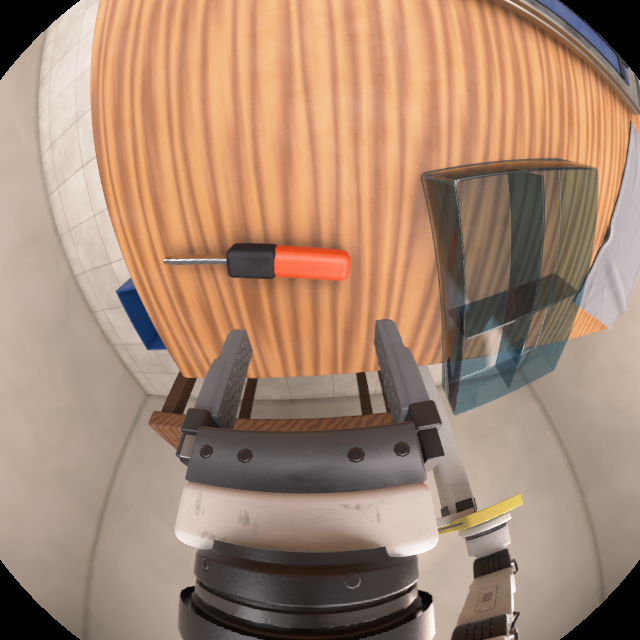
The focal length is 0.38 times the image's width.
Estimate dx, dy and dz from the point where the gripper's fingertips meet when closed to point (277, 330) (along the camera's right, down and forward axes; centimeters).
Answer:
(-4.8, 0.4, 16.7)

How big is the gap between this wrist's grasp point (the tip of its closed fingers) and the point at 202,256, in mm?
164

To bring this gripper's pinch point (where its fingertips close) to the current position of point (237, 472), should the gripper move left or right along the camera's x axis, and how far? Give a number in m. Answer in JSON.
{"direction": "left", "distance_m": 0.018}

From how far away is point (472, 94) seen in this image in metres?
0.13

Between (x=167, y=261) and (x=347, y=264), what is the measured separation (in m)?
0.19

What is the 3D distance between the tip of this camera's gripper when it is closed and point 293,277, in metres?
0.11

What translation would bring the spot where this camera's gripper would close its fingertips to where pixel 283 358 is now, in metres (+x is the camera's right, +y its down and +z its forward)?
(-0.045, 0.044, 0.197)

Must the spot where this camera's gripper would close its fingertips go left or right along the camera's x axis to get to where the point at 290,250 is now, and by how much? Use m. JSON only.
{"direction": "left", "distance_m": 0.022}

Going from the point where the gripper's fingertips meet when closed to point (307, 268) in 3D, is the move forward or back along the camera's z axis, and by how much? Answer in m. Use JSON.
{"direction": "forward", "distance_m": 0.090}

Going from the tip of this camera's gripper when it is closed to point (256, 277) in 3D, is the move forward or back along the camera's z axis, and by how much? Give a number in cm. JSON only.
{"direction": "forward", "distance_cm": 9.3}

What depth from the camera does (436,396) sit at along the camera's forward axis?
2.493 feet

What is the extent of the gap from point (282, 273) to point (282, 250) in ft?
0.07

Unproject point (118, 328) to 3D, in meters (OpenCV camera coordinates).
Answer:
(-1.402, 0.059, 1.266)

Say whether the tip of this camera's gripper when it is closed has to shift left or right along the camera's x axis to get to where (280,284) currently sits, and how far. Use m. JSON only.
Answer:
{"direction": "left", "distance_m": 0.038}

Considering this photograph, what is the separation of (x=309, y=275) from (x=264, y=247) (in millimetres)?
50

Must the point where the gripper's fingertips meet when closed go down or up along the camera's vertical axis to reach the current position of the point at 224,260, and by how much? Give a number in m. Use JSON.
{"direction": "up", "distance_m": 0.067}

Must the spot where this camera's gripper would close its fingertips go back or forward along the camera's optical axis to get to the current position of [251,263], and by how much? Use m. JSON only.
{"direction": "forward", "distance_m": 0.083}

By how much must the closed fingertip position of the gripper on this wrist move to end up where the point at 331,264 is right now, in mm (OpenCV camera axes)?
(16, -60, 88)

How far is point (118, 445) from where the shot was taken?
120.8 cm

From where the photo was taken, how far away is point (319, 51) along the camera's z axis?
0.12m
